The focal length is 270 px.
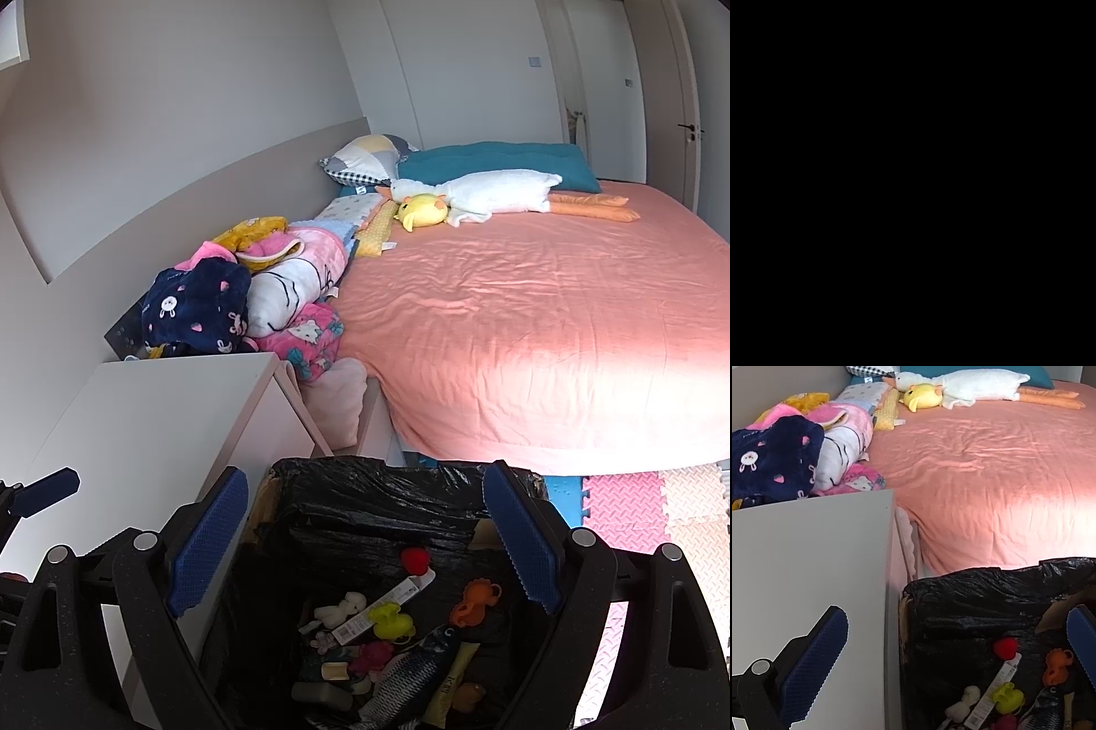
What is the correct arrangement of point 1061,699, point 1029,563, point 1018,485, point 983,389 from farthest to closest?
point 983,389 → point 1029,563 → point 1018,485 → point 1061,699

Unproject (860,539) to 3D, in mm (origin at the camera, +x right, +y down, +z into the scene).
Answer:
(-63, -9, 316)

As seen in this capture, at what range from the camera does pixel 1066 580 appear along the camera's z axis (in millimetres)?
364

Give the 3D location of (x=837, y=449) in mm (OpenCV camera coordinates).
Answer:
(-217, -265, 688)

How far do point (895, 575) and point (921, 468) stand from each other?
0.618m

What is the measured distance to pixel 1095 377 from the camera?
6.420 ft

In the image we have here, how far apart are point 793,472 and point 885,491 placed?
0.244 metres

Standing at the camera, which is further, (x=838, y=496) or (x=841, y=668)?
(x=838, y=496)

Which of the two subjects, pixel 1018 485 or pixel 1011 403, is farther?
pixel 1011 403

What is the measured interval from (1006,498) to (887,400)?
34.65 inches

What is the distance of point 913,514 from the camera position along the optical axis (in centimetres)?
77.6

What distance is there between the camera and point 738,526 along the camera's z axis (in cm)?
36.7

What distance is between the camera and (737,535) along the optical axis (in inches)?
13.89

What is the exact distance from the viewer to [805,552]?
0.312m

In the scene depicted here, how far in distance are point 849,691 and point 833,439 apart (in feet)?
2.255

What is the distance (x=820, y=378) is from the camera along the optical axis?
3.648ft

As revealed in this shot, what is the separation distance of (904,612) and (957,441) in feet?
2.765

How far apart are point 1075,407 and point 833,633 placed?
1635mm

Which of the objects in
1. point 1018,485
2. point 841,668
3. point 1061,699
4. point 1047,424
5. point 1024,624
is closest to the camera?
point 841,668

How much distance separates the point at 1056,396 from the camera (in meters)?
1.219

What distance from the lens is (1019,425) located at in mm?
1076

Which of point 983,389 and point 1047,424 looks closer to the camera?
point 1047,424

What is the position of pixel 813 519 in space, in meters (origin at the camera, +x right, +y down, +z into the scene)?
(-0.138, -0.037, 0.350)
